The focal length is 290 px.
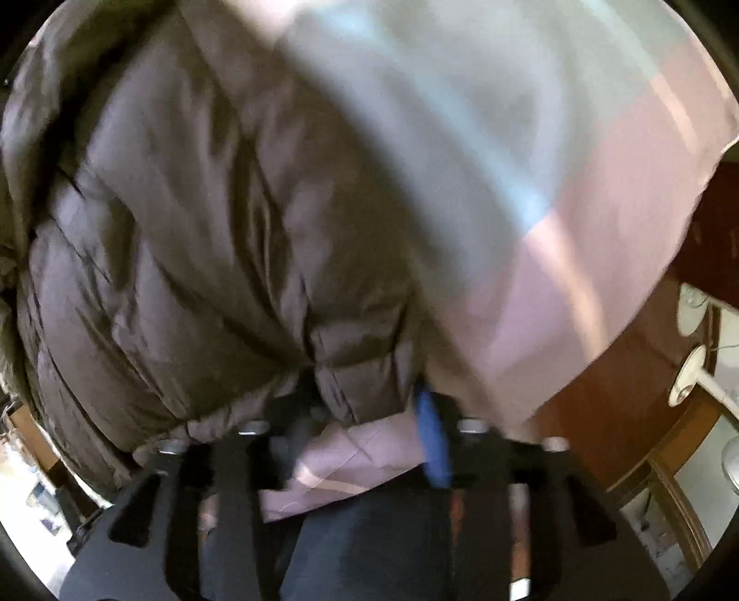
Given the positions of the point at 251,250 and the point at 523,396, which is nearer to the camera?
the point at 251,250

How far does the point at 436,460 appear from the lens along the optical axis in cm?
6.9

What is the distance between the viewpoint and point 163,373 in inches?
5.02

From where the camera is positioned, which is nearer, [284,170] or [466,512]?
[466,512]

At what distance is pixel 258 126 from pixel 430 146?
74 millimetres

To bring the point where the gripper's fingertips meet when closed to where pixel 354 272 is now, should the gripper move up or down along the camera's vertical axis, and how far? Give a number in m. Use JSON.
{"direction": "up", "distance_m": 0.048}

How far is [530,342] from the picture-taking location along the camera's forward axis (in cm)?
14.1

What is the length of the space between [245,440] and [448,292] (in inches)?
4.19

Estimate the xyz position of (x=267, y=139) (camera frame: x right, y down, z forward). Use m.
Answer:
(-0.034, -0.058, 0.083)

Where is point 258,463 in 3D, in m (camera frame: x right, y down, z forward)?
(-0.030, 0.045, 0.068)

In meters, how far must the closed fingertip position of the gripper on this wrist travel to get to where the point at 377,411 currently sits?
0.024

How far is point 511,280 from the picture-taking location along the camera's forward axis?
0.130 m

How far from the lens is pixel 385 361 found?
0.101 meters

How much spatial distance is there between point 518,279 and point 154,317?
0.616 feet

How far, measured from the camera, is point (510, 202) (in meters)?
0.117

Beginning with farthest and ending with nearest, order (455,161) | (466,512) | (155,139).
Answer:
(455,161)
(155,139)
(466,512)

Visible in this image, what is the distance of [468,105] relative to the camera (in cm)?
10.4

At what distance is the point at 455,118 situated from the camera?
0.348 ft

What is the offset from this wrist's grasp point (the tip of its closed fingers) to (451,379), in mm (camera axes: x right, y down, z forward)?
(47, 4, 17)

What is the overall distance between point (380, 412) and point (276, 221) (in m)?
0.082

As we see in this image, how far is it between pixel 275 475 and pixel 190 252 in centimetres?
9.1

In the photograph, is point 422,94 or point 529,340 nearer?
point 422,94

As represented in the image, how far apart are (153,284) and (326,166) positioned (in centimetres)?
9.9

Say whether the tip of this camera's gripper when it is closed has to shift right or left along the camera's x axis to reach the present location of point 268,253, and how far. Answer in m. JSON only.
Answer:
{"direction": "left", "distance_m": 0.034}

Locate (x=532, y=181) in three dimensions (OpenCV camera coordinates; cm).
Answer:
(8.5, -6.2, 11.4)

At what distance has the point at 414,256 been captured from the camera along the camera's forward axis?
126 mm

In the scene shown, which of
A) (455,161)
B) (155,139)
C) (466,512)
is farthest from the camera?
(455,161)
